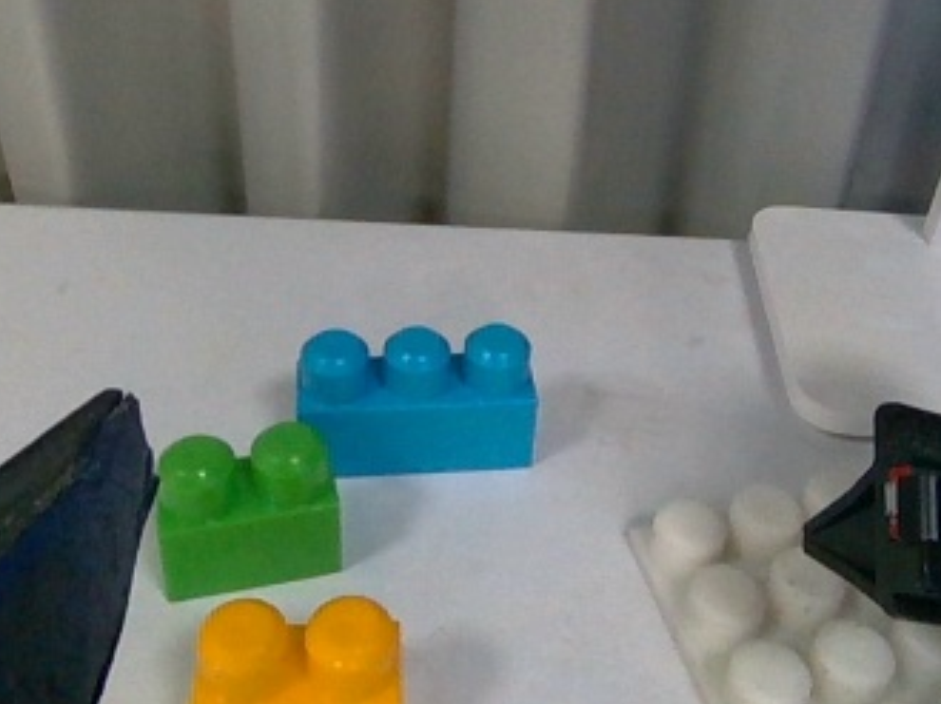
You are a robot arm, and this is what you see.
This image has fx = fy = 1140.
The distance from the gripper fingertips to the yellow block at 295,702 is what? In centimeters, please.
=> 27.7
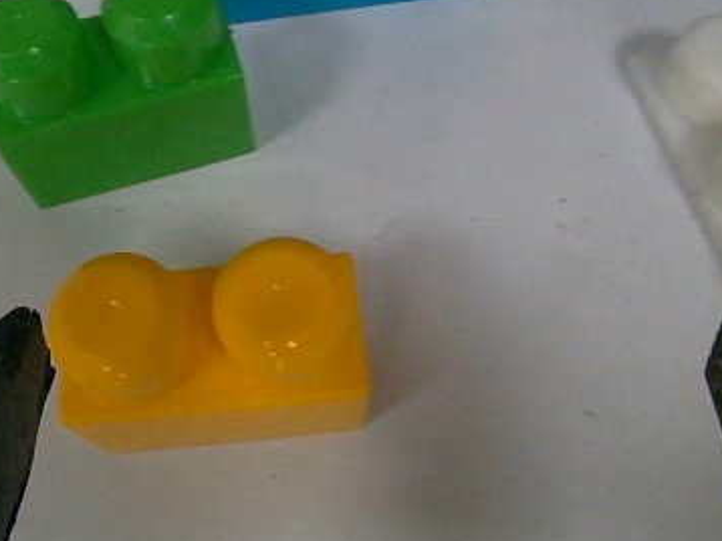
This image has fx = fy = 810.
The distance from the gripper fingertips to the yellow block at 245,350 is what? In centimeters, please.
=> 4.9
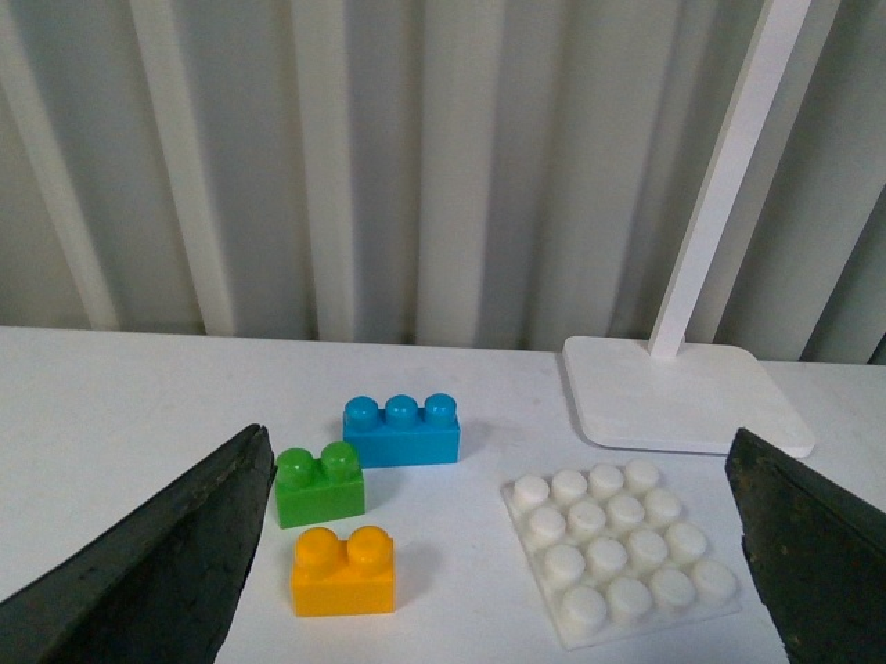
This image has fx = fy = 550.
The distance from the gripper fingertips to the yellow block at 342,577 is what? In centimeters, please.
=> 27.9
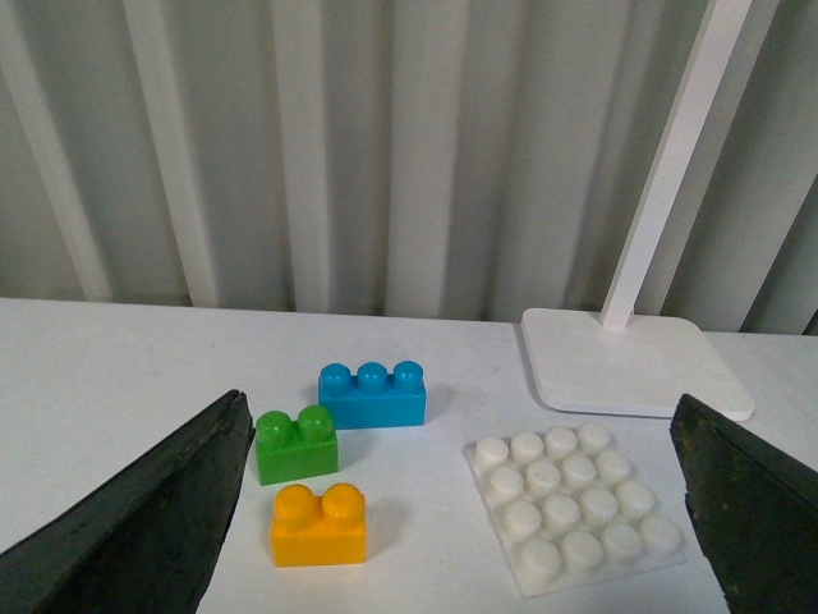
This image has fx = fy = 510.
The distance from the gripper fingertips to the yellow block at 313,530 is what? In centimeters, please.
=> 27.8
